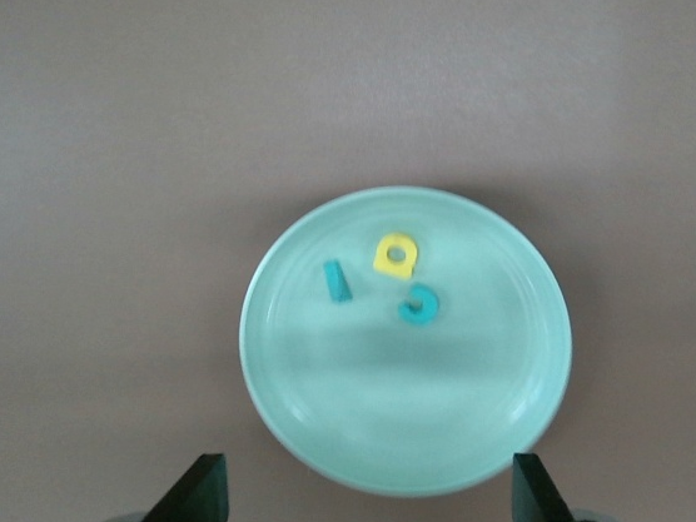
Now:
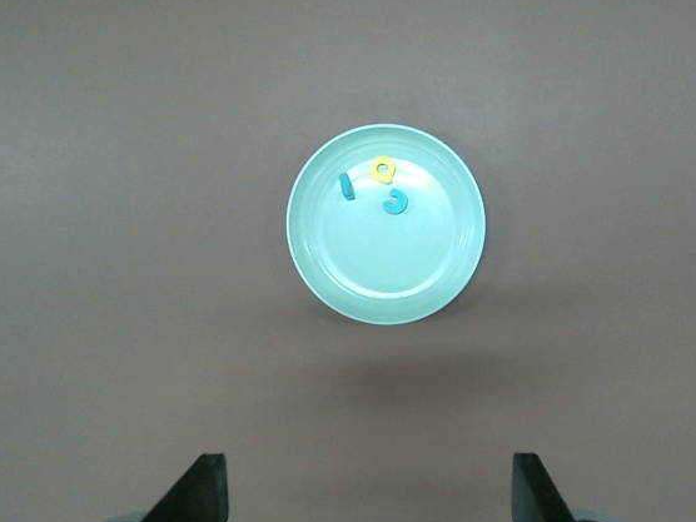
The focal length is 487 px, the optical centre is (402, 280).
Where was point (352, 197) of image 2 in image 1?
[346, 297]
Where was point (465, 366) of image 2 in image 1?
out of view
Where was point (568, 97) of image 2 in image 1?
out of view
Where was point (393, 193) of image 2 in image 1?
[415, 290]
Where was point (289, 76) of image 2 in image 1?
[234, 93]
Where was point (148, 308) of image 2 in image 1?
[39, 449]
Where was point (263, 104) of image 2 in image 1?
[192, 141]
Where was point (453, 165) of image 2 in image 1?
[520, 255]
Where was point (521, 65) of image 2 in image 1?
[643, 76]
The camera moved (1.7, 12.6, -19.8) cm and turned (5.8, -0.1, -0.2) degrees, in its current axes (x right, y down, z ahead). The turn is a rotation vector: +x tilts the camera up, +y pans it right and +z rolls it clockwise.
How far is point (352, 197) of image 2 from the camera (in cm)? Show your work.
Match in image 1: (346, 297)
Lens distortion: small
With the camera's turn undone = (346, 297) rotated by (-5.8, 0.1, 0.2) degrees = (346, 346)
Parallax in y = 346 − 197 = 149 px
Pixels from centre = 346 − 280 = 66 px
Depth = (focal length × move down − pixels from centre × move ahead) ÷ parallax = (487 × 12.6 − 66 × (-19.8)) ÷ 149 = (6136.2 − (-1306.8)) ÷ 149 = 7443 ÷ 149 = 50.0 cm
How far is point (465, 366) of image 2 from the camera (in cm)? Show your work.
Match in image 1: out of view, so can't triangulate
Depth by eye ≈ 52.5 cm
